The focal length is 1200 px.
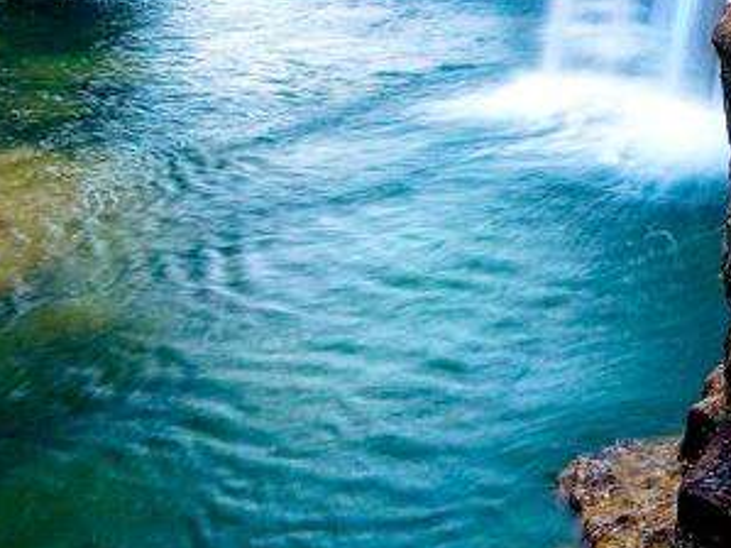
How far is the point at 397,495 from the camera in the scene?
7350 millimetres

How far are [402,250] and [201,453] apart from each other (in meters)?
3.02

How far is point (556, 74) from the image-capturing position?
13.9 m

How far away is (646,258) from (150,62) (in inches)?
302

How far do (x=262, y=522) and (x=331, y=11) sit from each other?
1100cm

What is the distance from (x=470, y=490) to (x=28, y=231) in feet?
16.5

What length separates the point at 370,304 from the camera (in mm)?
9468

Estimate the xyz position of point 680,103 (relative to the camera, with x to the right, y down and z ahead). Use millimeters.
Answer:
(3429, -1842, 12772)

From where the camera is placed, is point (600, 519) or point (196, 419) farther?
point (196, 419)

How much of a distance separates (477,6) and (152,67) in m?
4.78

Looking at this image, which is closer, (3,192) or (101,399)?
(101,399)

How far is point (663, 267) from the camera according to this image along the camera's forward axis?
31.4 feet

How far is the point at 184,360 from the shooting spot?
886cm

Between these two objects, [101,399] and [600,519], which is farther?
[101,399]

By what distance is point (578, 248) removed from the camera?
10.0m

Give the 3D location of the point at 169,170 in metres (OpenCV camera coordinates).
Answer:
(-1.91, -1.04, 11.92)

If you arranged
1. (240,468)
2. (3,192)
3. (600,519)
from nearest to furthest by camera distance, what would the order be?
(600,519), (240,468), (3,192)

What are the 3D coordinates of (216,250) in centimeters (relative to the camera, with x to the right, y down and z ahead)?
(-126, -21, 1038)

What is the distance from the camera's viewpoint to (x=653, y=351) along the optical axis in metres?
8.52

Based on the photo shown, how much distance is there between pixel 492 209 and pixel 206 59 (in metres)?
5.75

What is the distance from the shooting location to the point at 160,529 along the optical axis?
23.8ft

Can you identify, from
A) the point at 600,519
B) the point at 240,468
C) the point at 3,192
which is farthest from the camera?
the point at 3,192

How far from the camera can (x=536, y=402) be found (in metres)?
8.07
